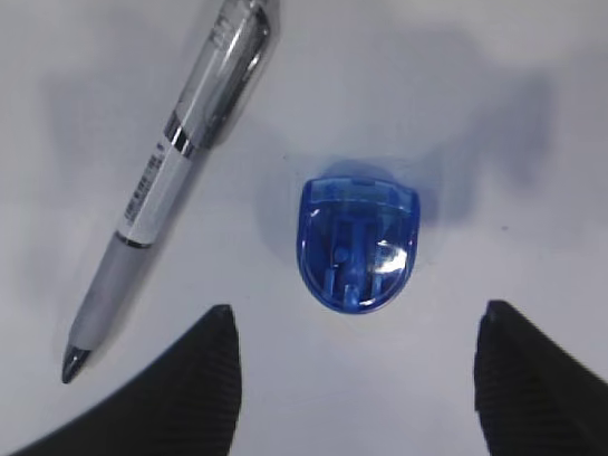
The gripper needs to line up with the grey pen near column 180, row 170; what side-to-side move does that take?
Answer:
5.2 centimeters to the left, approximately.
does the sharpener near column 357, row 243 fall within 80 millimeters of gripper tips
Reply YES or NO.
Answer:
YES
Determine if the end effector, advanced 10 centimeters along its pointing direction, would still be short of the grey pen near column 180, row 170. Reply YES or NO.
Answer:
NO
